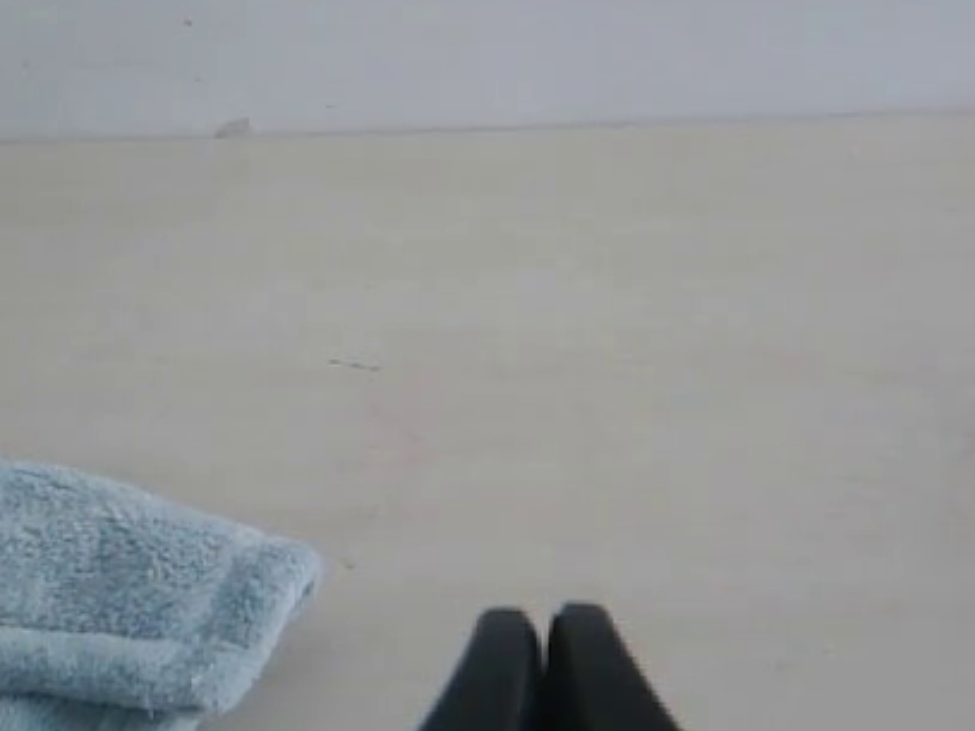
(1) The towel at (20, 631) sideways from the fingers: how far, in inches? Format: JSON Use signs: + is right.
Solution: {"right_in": -5.7}
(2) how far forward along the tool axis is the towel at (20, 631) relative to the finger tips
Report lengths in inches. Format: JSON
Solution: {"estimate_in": 7.3}
